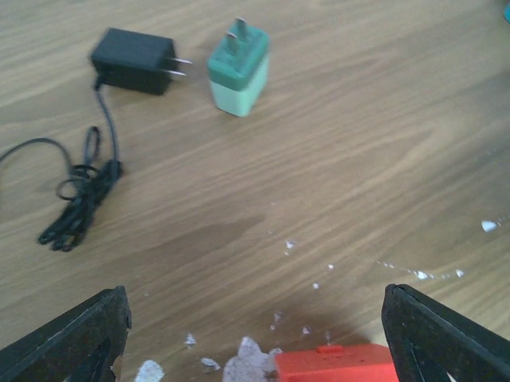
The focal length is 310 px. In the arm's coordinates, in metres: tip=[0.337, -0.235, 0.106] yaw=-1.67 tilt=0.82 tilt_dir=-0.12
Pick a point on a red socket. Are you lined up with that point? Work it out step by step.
Red socket: pixel (335, 362)
Going straight down, the gripper lands at: (254, 311)
Offset right in the picture: about 0.034 m
Offset up in the picture: about -0.022 m
Picture right, in the arm's axes = (cos(yaw), sin(yaw)) = (cos(-1.67), sin(-1.67)) = (-0.099, -0.995)
Picture up, in the arm's axes = (-sin(yaw), cos(yaw)) = (0.995, -0.099)
Move = offset right * picture right + offset up * picture up = 0.034 * (-0.099, -0.995) + (-0.022) * (0.995, -0.099) = (-0.025, -0.032) m
Goal = tip + move = (0.337, -0.235) + (-0.025, -0.032) = (0.312, -0.267) m
Distance to move = sqrt((-0.025)^2 + (-0.032)^2) = 0.041 m
Lined up (within 0.02 m)? 0.041 >= 0.02, so no
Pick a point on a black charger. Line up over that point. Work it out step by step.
Black charger: pixel (132, 60)
Going straight down, the gripper lands at: (254, 311)
Offset right in the picture: about -0.079 m
Offset up in the picture: about 0.157 m
Picture right, in the arm's axes = (cos(yaw), sin(yaw)) = (cos(-1.67), sin(-1.67)) = (-0.099, -0.995)
Picture up, in the arm's axes = (-sin(yaw), cos(yaw)) = (0.995, -0.099)
Move = offset right * picture right + offset up * picture up = -0.079 * (-0.099, -0.995) + 0.157 * (0.995, -0.099) = (0.164, 0.063) m
Goal = tip + move = (0.337, -0.235) + (0.164, 0.063) = (0.501, -0.172) m
Distance to move = sqrt(0.164^2 + 0.063^2) = 0.176 m
Lined up already (within 0.02 m)? 0.176 >= 0.02, so no
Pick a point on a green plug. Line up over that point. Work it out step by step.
Green plug: pixel (239, 72)
Going straight down, the gripper lands at: (254, 311)
Offset right in the picture: about -0.007 m
Offset up in the picture: about 0.133 m
Picture right, in the arm's axes = (cos(yaw), sin(yaw)) = (cos(-1.67), sin(-1.67)) = (-0.099, -0.995)
Picture up, in the arm's axes = (-sin(yaw), cos(yaw)) = (0.995, -0.099)
Move = offset right * picture right + offset up * picture up = -0.007 * (-0.099, -0.995) + 0.133 * (0.995, -0.099) = (0.133, -0.006) m
Goal = tip + move = (0.337, -0.235) + (0.133, -0.006) = (0.470, -0.241) m
Distance to move = sqrt(0.133^2 + (-0.006)^2) = 0.133 m
Lined up already (within 0.02 m)? 0.133 >= 0.02, so no
